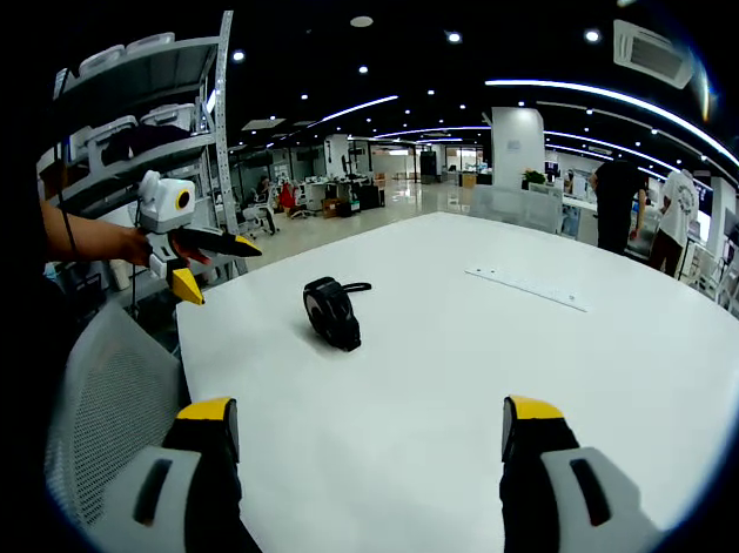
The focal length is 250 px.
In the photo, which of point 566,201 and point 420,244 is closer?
point 420,244

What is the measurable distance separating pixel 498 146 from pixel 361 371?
5.978 metres

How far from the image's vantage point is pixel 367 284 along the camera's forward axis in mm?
493

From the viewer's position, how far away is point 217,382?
0.273m

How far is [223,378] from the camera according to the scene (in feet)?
0.923

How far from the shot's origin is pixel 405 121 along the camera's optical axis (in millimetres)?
5097

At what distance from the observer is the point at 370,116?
5.076 m

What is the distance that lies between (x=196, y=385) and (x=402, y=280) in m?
0.430

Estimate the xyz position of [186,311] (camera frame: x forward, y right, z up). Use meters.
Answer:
(0.454, -0.421, -0.077)

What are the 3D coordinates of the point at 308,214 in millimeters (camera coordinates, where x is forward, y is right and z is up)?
(5071, -1298, 1328)

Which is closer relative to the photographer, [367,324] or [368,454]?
[368,454]

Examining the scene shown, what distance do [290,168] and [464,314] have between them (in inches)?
237.09

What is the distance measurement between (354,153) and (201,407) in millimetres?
5924

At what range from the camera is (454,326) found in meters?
0.360

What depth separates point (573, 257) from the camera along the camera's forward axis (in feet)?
1.911

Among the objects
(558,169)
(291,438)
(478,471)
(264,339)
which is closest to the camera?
(478,471)

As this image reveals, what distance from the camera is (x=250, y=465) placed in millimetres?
171

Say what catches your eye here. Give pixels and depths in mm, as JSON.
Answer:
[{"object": "tape measure", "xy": [334, 311], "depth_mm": 326}]
